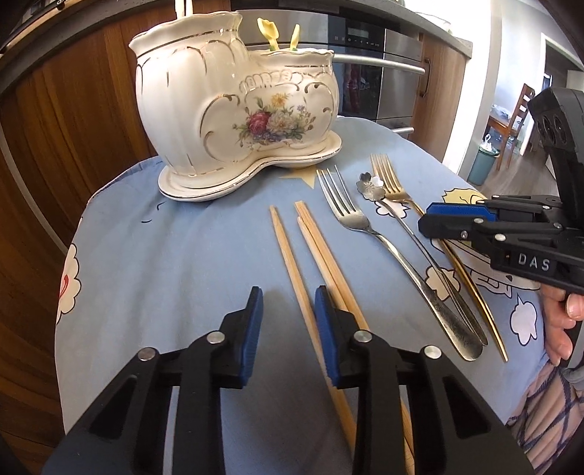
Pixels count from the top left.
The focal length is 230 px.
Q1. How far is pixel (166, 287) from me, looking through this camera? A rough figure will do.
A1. Approx. 0.13 m.

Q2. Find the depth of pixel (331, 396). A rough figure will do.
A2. Approx. 0.09 m.

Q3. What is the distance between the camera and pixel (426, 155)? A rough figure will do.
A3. Approx. 0.26 m.

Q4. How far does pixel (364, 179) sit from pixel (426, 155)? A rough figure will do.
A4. Approx. 0.14 m.

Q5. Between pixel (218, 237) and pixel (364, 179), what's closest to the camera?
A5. Pixel (218, 237).

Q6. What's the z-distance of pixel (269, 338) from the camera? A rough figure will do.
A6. Approx. 0.11 m.

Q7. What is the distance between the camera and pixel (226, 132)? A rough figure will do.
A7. Approx. 0.14 m.

